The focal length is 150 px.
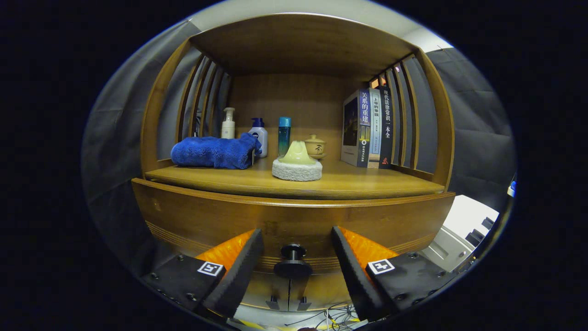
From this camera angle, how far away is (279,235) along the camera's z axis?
142mm

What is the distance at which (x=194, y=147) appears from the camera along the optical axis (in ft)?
0.746

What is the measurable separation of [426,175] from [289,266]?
31.9 cm

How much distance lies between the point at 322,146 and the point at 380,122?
0.635ft

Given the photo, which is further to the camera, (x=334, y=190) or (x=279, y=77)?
(x=279, y=77)

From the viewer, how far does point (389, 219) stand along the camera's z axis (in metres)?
0.146

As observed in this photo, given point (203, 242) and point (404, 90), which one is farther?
point (404, 90)

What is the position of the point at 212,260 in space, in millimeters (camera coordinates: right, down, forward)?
(-61, 73, 76)

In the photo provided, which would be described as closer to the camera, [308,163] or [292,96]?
[308,163]

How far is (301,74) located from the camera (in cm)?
45.9

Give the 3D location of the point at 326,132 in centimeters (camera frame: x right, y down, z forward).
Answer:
(10.3, -16.2, 51.5)

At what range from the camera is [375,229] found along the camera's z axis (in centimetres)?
14.7

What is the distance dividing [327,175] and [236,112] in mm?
448

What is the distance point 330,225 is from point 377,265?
0.082 metres

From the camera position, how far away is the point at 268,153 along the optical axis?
1.726ft

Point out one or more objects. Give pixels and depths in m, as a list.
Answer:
- drawer (294, 221): 0.140 m
- countertop (294, 183): 0.199 m

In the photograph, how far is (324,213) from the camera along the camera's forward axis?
14.0cm

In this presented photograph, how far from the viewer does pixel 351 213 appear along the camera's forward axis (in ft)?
0.464
